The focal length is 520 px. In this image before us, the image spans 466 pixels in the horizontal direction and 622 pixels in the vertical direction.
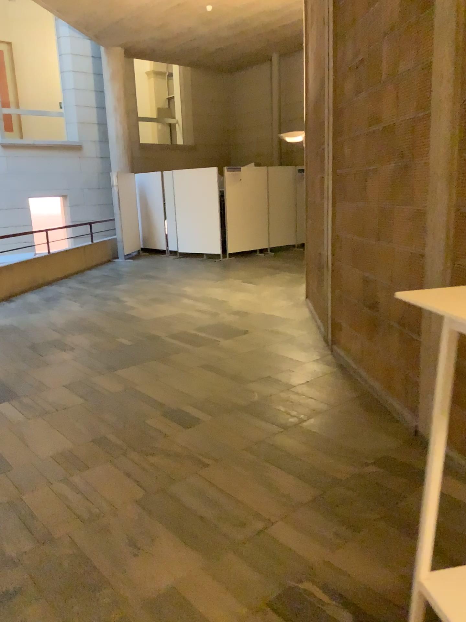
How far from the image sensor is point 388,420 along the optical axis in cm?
327

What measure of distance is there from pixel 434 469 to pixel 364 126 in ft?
9.02

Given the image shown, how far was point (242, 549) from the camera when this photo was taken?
7.11 ft

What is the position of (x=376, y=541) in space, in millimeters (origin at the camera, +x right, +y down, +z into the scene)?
(602, 991, 2160)

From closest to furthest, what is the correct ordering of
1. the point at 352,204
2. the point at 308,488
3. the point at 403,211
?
1. the point at 308,488
2. the point at 403,211
3. the point at 352,204

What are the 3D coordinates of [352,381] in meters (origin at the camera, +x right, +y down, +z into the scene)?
(0.93, 0.60, 4.00)

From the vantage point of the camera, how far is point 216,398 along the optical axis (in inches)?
147

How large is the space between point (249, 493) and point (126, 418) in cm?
122

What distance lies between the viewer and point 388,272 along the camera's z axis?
3.42m

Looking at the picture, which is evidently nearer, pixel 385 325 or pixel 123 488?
pixel 123 488

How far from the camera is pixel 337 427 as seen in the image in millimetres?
3195

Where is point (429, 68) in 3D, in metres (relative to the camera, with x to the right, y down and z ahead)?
(1.00, -1.20, 2.62)

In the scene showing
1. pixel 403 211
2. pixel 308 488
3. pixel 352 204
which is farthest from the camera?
pixel 352 204

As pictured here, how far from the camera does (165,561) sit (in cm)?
212

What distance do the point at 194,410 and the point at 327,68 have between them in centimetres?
314

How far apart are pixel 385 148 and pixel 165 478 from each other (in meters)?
2.40

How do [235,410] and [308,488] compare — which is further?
[235,410]

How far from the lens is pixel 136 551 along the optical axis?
2.18 meters

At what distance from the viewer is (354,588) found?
75.9 inches

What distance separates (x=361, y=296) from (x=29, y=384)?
2.72 metres

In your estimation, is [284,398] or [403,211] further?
[284,398]

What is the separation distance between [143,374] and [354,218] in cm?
211

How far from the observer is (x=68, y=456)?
2.98 m
